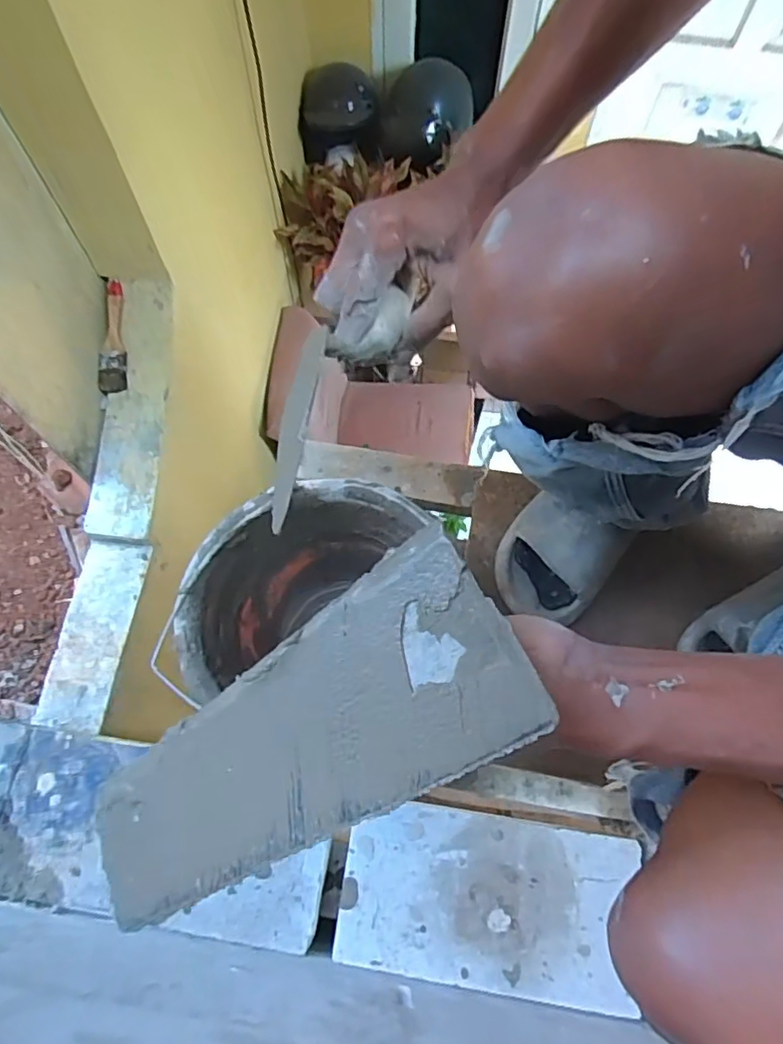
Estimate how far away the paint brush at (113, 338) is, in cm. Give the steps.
Opposite edges: (112, 279), (111, 394)
Actual size across the view ≈ 20.8 cm
Size in pixels = √((112 − 111)² + (394 − 279)²) = 115 px
Focal length ≈ 580 px
Distance = focal length × actual size ÷ size in pixels = 580 × 20.8 ÷ 115 = 104.9 cm
